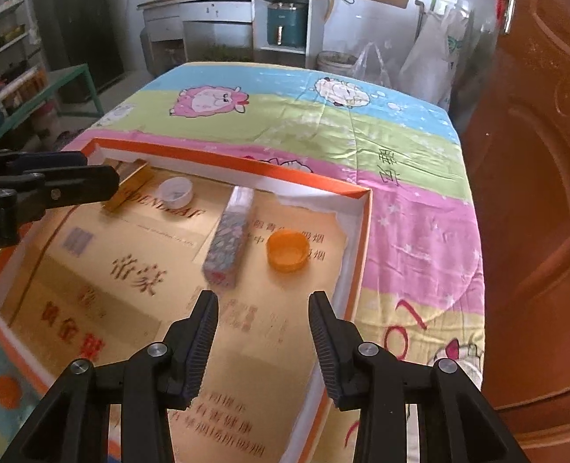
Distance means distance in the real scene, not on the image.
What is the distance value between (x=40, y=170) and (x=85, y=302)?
0.123 metres

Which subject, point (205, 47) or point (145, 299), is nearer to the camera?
point (145, 299)

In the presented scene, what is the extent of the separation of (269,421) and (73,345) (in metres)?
0.149

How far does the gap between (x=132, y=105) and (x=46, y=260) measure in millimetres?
294

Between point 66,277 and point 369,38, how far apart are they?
195.6 cm

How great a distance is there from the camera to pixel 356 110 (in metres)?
0.341

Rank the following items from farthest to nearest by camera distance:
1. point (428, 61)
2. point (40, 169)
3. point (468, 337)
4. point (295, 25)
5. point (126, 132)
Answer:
point (295, 25), point (428, 61), point (126, 132), point (468, 337), point (40, 169)

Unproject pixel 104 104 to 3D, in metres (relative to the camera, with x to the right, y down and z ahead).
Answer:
(-1.470, -1.054, 1.684)

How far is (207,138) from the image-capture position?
288mm

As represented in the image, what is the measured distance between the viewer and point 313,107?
335mm

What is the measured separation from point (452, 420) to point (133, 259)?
211 millimetres

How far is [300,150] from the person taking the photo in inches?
10.88

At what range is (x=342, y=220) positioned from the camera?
0.697ft

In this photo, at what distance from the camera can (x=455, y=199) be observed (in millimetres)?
249

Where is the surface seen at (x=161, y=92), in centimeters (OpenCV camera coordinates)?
(-20.4, -23.6, 37.8)

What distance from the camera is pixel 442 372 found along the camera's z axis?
64 mm

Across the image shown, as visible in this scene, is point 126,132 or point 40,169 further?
point 126,132

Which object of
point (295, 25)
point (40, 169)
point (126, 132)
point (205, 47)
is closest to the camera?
point (40, 169)

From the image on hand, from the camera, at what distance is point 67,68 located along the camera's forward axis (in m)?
0.981

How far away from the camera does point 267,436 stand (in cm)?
12.5

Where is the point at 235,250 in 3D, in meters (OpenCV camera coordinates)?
(-0.032, 0.012, 0.172)

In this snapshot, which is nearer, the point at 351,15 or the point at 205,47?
the point at 351,15

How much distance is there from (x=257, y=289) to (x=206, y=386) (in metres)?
0.073
